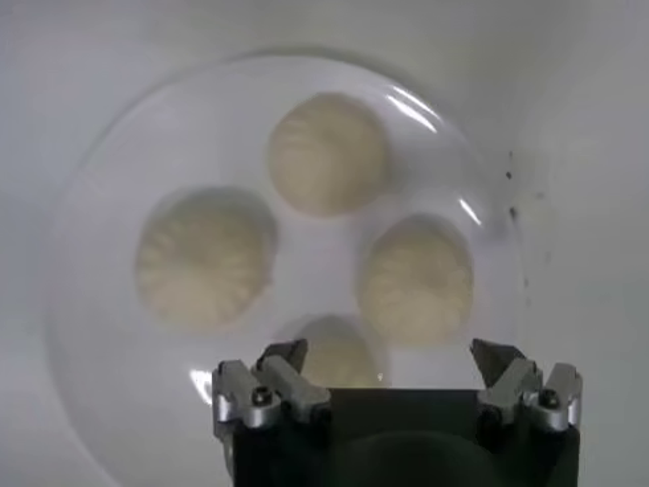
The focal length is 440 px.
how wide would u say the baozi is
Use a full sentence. The real width of the baozi is roughly 8.2cm.
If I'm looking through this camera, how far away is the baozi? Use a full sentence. The depth of the baozi is 30.1cm.
